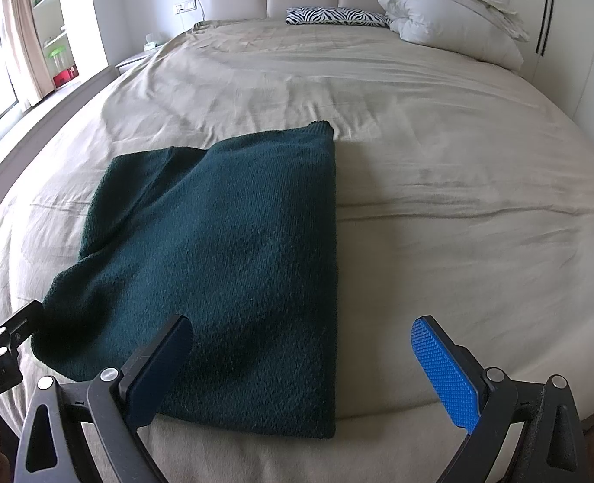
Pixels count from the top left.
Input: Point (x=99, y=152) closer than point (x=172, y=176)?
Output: No
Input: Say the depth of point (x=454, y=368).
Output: The depth of point (x=454, y=368) is 7cm.
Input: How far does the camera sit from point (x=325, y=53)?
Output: From the viewpoint of this photo, point (x=325, y=53) is 62cm away.
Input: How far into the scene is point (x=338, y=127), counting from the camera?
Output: The z-distance from the camera to point (x=338, y=127) is 35cm.
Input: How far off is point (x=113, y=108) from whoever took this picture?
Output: The distance from the camera to point (x=113, y=108) is 47cm.
